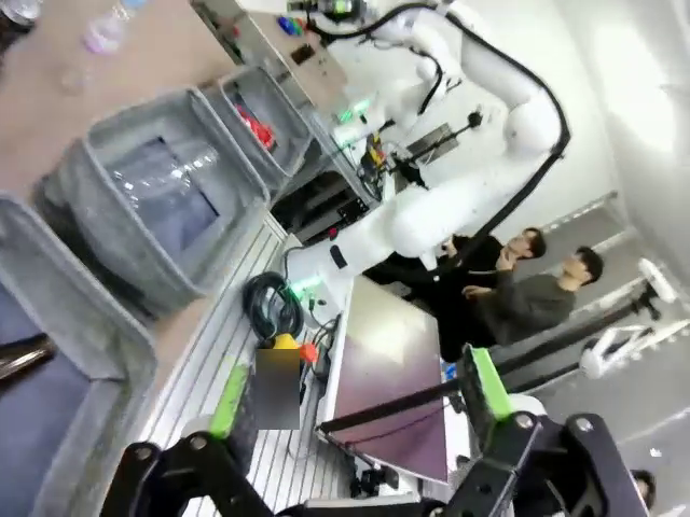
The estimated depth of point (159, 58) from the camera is 61.5 cm.
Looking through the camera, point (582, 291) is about 266.2 cm away.
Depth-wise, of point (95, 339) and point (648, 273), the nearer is point (95, 339).
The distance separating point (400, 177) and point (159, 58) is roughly 191.7 cm.
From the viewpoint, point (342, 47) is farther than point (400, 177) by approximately 36.7 cm.
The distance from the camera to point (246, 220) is 52.6 cm.
